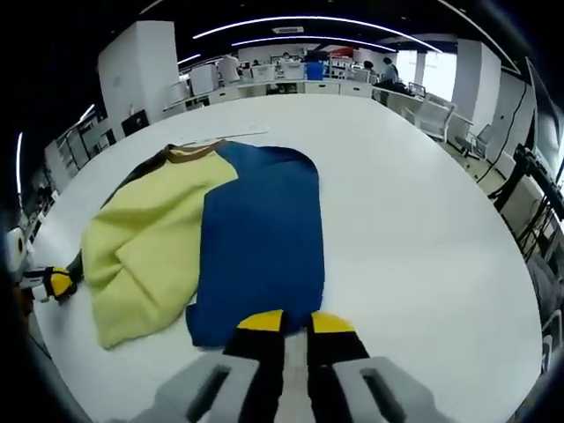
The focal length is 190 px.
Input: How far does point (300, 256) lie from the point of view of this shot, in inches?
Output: 5.7 inches.
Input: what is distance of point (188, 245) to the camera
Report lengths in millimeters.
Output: 159 millimeters.
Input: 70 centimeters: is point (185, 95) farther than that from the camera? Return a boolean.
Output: True
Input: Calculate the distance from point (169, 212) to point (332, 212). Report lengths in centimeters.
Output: 19.2 centimeters.
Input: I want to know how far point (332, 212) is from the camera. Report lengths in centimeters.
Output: 18.6 centimeters.
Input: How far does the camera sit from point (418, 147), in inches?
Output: 12.4 inches.
